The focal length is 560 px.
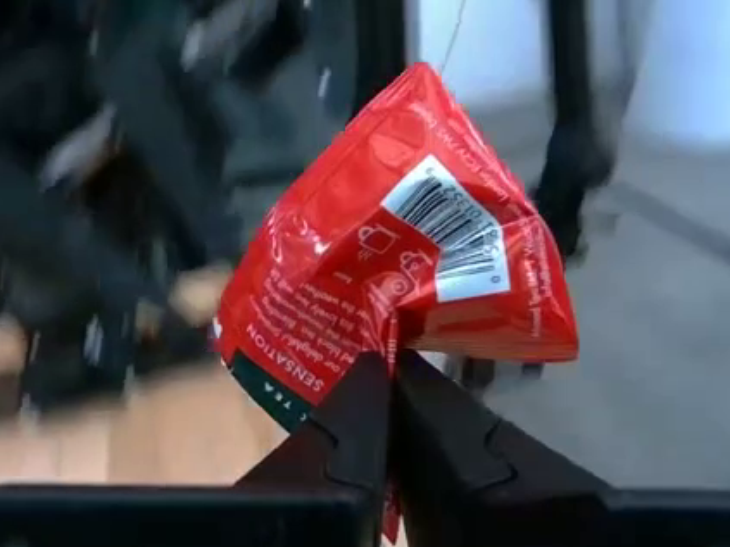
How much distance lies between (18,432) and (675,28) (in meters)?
2.91

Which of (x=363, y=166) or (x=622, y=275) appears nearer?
(x=363, y=166)

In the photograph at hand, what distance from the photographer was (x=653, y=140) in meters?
2.65

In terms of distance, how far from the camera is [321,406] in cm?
7.8

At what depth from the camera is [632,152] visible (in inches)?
101.13

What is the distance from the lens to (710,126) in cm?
259.5

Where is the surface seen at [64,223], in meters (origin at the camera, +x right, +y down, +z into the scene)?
(-0.093, -0.015, 0.168)

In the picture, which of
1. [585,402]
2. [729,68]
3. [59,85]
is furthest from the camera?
[729,68]

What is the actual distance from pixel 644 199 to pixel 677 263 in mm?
451

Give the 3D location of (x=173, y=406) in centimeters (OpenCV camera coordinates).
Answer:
(-20.2, 14.0, 57.6)

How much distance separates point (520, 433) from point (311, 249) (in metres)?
0.06

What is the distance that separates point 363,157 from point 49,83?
0.12 m

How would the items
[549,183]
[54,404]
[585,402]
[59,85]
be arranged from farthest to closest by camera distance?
1. [585,402]
2. [549,183]
3. [54,404]
4. [59,85]

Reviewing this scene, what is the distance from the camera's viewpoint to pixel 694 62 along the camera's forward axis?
2530 millimetres

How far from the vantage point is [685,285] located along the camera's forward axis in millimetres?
1748

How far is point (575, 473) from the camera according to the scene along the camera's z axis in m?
0.06

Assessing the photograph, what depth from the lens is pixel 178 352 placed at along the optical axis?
618mm

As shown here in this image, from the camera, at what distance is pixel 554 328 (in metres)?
0.11

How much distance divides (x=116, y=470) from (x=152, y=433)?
4.8cm

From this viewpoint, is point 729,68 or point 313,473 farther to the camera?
point 729,68

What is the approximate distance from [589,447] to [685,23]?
210.4cm

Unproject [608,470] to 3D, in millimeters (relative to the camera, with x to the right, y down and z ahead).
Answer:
(527, 428, 1231)

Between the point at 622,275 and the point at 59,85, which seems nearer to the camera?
the point at 59,85
